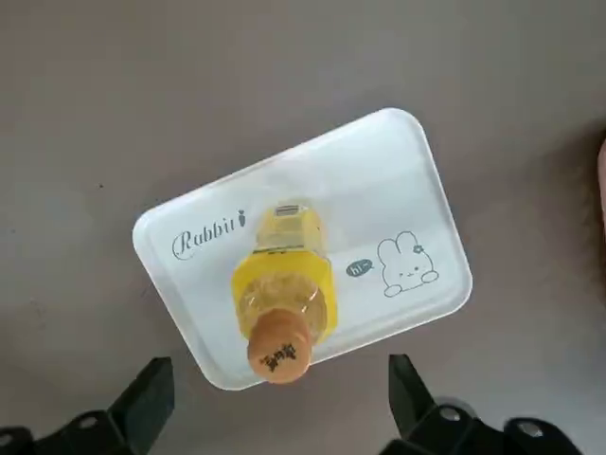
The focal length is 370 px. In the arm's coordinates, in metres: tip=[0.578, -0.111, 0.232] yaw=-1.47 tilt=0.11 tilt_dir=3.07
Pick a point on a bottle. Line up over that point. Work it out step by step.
Bottle: pixel (282, 286)
Going straight down, the gripper lands at: (285, 346)
Error right in the picture ≈ -0.003 m
Error up in the picture ≈ 0.016 m
Picture right, in the arm's axes = (cos(yaw), sin(yaw)) = (cos(-1.47), sin(-1.47)) = (0.101, -0.995)
Picture up, in the arm's axes = (-sin(yaw), cos(yaw)) = (0.995, 0.101)
Move = error right × picture right + error up × picture up = -0.003 × (0.101, -0.995) + 0.016 × (0.995, 0.101) = (0.016, 0.005) m
New position = tip + move = (0.578, -0.111) + (0.016, 0.005) = (0.594, -0.106) m
Length of the move = √(0.016² + 0.005²) = 0.017 m
Lined up already (within 0.02 m)? 0.017 < 0.02, so yes
